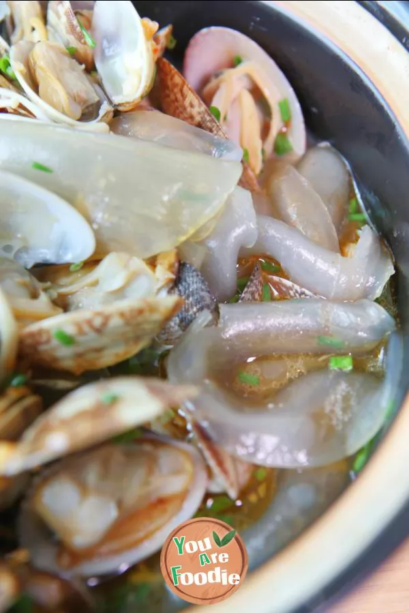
<question>What margin of depth does the point at (20,90) have over the open clam shell at (111,506)? Say it as you would aloud.</question>
<answer>Fifty-two millimetres.</answer>
<question>What's the camera depth reading for the point at (406,338)? Say it as you would aloud.</question>
<answer>One hundred seventy-two millimetres.</answer>
<question>i need the depth for the closed clam at (97,334)
Say it as you would aloud.</question>
<answer>One hundred forty-two millimetres.</answer>
<question>How much distance separates the camera from the point at (151,397)? Say it as you would aloud.</question>
<answer>One hundred twenty-six millimetres.</answer>
<question>Estimate the distance that separates the closed clam at (97,334) and the open clam shell at (111,506). Say it as you would aloud.</question>
<answer>Thirty-four millimetres.</answer>
<question>How far back from the lens is the point at (328,289)? Say it as you would aloud.</question>
<answer>One hundred eighty-three millimetres.</answer>
<question>How distant is the point at (20,90) from the point at (151,397)? Say it as you would aloud.</question>
<answer>One hundred four millimetres.</answer>
